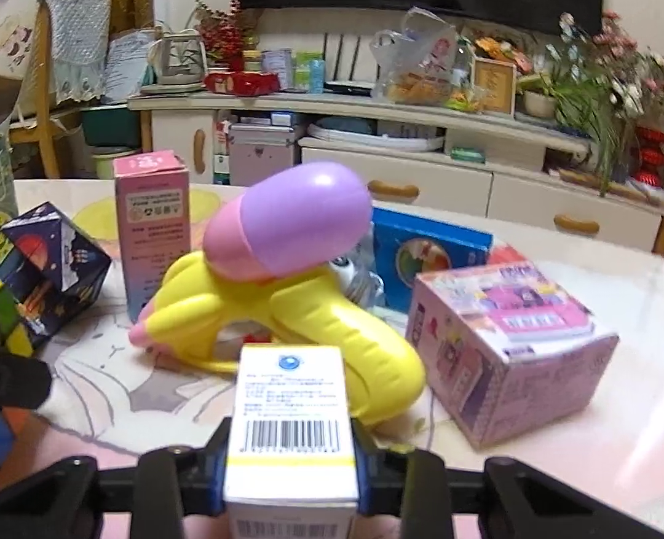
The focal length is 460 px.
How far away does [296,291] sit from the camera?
0.556ft

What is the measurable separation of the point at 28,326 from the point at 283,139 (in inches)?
44.17

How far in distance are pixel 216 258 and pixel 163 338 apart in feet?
0.16

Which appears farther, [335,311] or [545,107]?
[545,107]

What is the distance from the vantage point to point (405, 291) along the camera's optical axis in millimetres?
244

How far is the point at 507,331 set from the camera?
161 mm

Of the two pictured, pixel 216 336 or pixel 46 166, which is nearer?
pixel 216 336

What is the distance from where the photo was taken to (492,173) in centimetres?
115.8

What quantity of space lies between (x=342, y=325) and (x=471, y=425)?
0.210 feet

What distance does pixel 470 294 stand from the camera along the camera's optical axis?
0.18 metres

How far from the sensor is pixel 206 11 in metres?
1.41

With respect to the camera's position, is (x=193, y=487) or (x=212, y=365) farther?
(x=212, y=365)

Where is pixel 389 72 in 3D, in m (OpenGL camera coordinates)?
(0.168, 0.559, -1.206)

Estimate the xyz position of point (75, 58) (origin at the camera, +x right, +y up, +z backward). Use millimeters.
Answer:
(-851, 759, -1277)

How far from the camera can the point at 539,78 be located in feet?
3.98

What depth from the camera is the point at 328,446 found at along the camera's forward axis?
97 millimetres

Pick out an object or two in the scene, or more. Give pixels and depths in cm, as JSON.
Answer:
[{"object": "small white carton", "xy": [290, 414], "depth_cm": 10.6}]

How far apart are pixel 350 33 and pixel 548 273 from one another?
133.1cm
